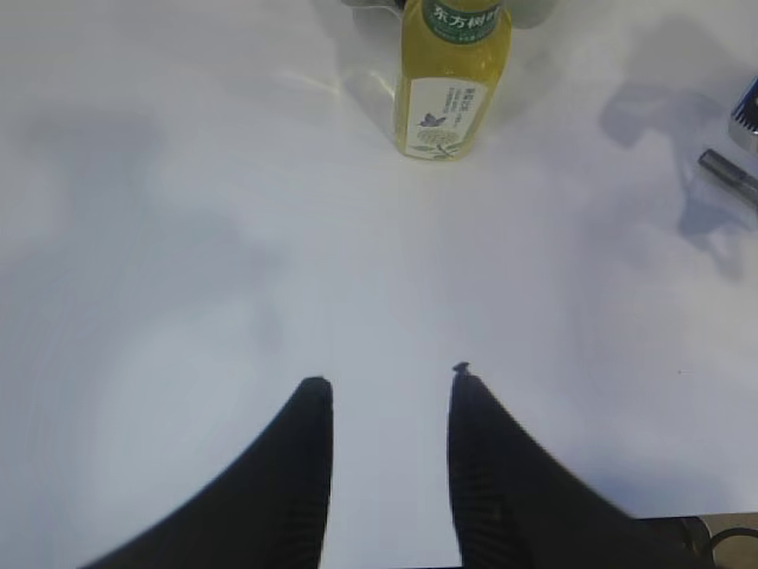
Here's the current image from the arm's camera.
> Sideways, where's the bottle @ (456, 40) compared to the fingertips? (Unit: inches)
right: 1.4 inches
> Forward gap along the gripper's axis between gripper tips and the bottle @ (456, 40)? (Unit: inches)
8.9 inches
